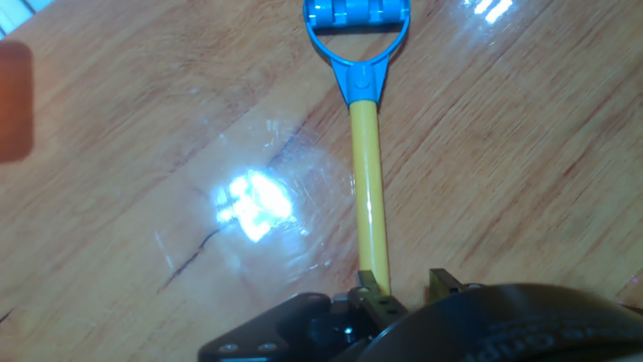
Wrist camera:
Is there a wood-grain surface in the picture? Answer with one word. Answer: Yes
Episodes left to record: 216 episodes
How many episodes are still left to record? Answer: There are 216 episodes left to record.
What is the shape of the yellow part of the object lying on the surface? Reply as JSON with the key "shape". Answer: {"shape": "long, straight cylinder"}
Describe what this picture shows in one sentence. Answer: A black gripper is positioned at the end of a yellow rod with a blue handle, which lies on a shiny wood-grain surface.
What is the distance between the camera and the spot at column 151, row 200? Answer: 32.6 cm, roughly.
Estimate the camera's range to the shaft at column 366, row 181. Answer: The shaft at column 366, row 181 sits about 31.4 cm away.
